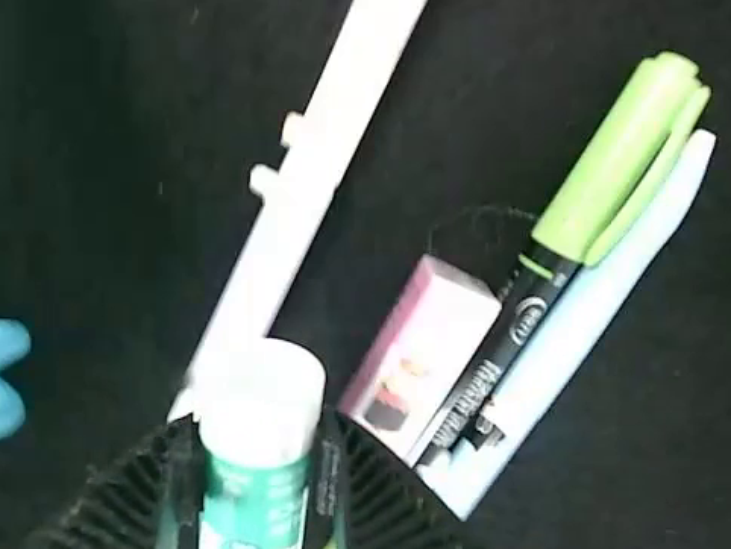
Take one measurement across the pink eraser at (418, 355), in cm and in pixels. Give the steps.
True size ≈ 2.0 cm
Opposite edges: (380, 334), (456, 377)
Size in the image = √((456 − 380)² + (377 − 334)²) = 87 px
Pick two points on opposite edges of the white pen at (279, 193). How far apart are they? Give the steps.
True size ≈ 1.8 cm
Opposite edges: (250, 179), (324, 215)
Size in the image = √((324 − 250)² + (215 − 179)²) = 82 px
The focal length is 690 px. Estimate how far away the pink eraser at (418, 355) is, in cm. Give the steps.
Depth = focal length × true size ÷ size in the image = 690 × 2.0 ÷ 87 = 15.9 cm
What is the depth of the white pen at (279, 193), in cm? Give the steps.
Depth = focal length × true size ÷ size in the image = 690 × 1.8 ÷ 82 = 15.1 cm
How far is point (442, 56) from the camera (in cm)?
14.0
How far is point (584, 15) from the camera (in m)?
0.135
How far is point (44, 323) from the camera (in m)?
0.169
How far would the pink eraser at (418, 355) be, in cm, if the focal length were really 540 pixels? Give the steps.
Depth = focal length × true size ÷ size in the image = 540 × 2.0 ÷ 87 = 12.4 cm
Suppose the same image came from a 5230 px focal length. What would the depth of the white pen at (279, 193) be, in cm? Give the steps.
Depth = focal length × true size ÷ size in the image = 5230 × 1.8 ÷ 82 = 114.8 cm
